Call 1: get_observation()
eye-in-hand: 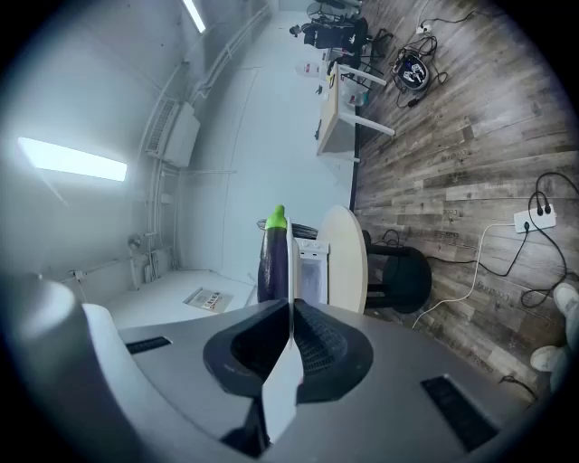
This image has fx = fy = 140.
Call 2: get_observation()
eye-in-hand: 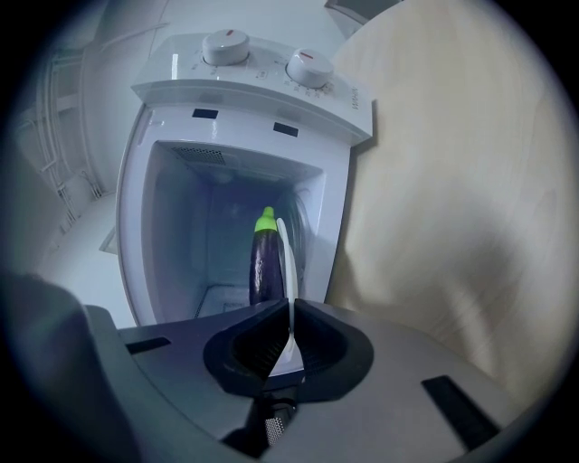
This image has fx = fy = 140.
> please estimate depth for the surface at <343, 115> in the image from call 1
Depth: 112 centimetres.
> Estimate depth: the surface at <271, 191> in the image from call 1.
Maybe 214 centimetres.
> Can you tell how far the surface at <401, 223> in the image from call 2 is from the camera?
Approximately 11 centimetres.
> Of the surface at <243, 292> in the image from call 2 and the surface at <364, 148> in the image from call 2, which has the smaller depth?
The nearer one is the surface at <364, 148> in the image from call 2.
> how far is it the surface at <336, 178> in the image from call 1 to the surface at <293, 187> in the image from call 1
Somewhere around 73 centimetres.
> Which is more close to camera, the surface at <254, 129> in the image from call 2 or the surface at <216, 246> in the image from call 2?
The surface at <254, 129> in the image from call 2, by the look of it.
